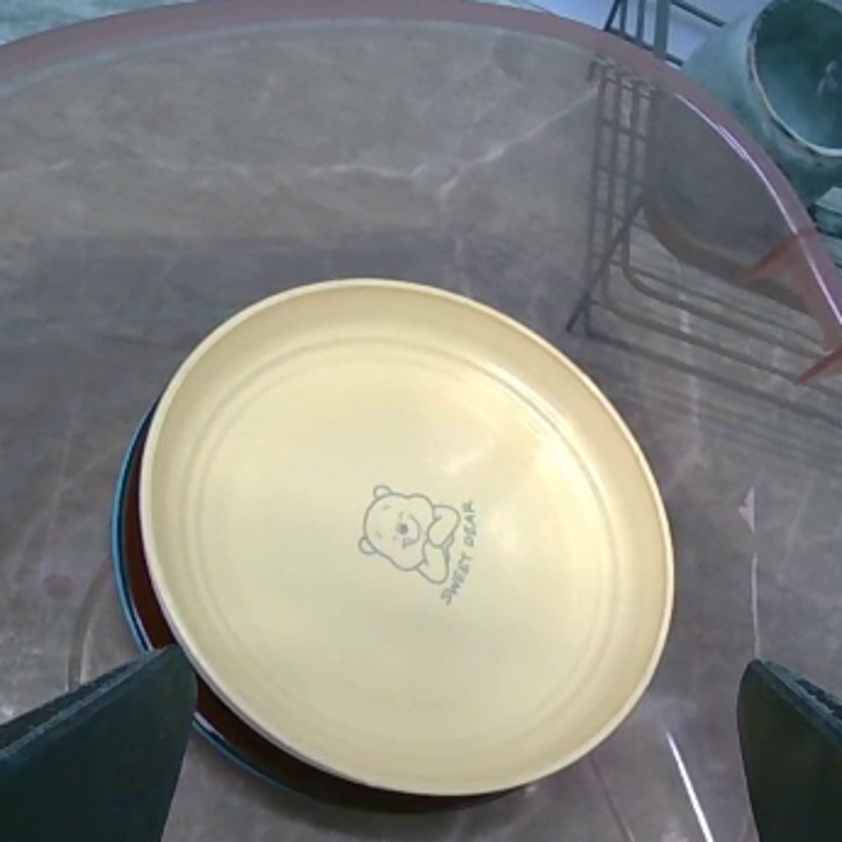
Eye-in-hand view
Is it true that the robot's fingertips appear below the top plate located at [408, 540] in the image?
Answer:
Yes.
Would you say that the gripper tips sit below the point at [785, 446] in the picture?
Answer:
Yes.
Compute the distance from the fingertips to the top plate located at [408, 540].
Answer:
The distance from the fingertips to the top plate located at [408, 540] is 0.215 meters.
